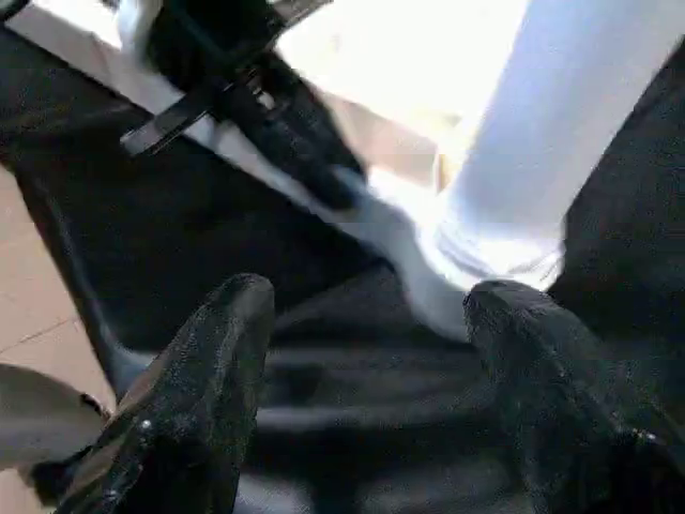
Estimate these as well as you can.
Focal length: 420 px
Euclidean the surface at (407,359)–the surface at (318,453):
6.3cm
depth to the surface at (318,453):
17.9cm
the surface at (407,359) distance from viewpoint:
21.1cm
